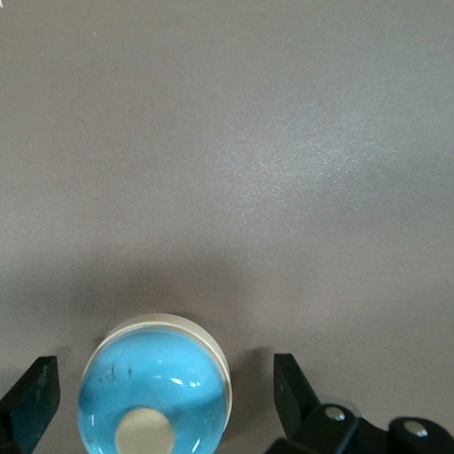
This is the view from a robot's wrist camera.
State the lateral offset of the blue bell at (155, 397) with respect to the gripper tips. (in mm) left: 2 mm
